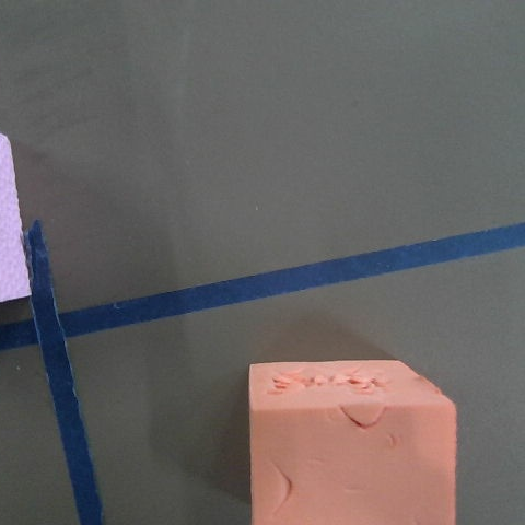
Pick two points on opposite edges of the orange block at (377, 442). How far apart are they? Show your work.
Physical span ≈ 6.1 cm
Edges: (251, 442), (455, 442)
Apparent span = 455 − 251 = 204 px
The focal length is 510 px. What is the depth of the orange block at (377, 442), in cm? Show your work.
Distance = focal length × physical span / apparent span = 510 × 6.1 / 204 = 15.2 cm
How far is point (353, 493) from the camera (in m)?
0.149
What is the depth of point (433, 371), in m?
0.213
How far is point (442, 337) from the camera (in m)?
0.213
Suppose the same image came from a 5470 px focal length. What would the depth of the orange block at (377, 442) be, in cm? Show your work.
Distance = focal length × physical span / apparent span = 5470 × 6.1 / 204 = 163.6 cm
